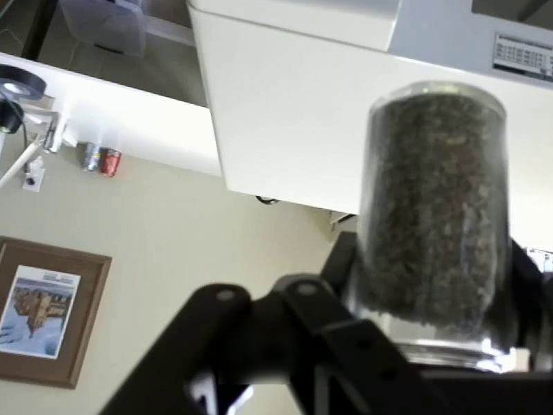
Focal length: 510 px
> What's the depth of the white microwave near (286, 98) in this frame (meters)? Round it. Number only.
0.3
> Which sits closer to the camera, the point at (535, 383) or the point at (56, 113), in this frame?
point at (535, 383)
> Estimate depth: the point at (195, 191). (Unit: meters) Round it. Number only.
2.6
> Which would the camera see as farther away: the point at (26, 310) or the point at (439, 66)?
point at (26, 310)
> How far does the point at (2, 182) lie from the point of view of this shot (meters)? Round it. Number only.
2.4
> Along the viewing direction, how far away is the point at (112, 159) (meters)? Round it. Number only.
2.5
